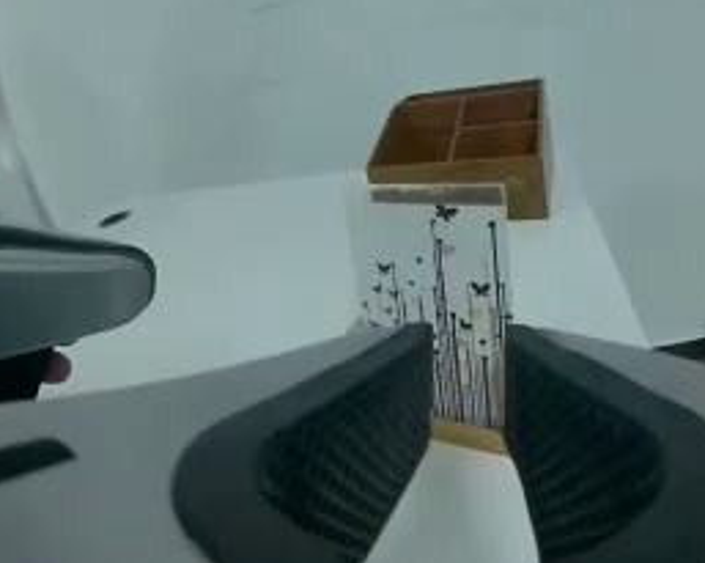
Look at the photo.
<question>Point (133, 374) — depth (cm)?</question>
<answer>It's about 39.1 centimeters away.</answer>
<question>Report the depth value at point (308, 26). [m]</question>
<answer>About 0.719 meters from the camera.</answer>
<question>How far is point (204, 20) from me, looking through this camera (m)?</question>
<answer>It's 0.787 meters away.</answer>
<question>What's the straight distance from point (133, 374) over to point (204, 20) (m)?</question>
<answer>Around 0.750 meters.</answer>
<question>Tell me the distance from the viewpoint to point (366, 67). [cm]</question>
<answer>Close to 73.1 centimeters.</answer>
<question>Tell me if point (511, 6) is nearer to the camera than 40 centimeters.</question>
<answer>no</answer>
